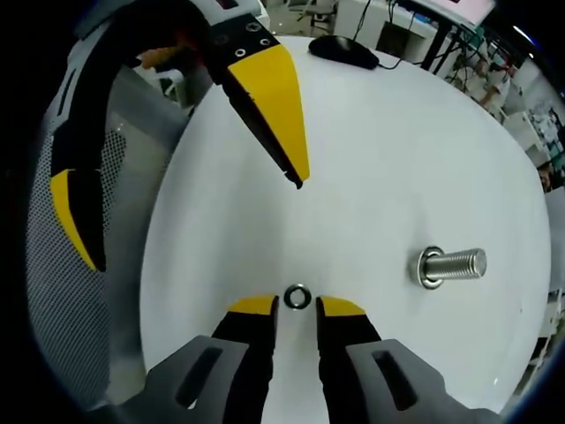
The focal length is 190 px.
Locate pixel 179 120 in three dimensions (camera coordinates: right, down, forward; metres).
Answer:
(-0.123, -0.107, 0.164)

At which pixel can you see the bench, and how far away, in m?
(397, 159), 0.154 m

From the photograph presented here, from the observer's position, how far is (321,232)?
0.14m

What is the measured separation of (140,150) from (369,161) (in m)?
0.22

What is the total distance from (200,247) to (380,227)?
0.465 ft

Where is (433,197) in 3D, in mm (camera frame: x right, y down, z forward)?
(142, -18, 144)

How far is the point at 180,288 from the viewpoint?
0.12 metres

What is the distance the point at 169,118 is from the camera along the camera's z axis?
0.15 metres

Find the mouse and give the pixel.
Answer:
[344,49]

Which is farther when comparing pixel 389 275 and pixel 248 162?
pixel 248 162

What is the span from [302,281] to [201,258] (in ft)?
0.26

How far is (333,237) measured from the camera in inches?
5.31

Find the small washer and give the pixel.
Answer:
(297,298)

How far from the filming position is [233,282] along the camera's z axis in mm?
126

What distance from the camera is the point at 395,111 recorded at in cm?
17.3

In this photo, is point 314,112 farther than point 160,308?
Yes

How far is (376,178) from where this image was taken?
0.485 feet

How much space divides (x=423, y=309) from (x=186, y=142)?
274 millimetres

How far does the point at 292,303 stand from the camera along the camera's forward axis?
122 millimetres

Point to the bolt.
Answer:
[450, 266]
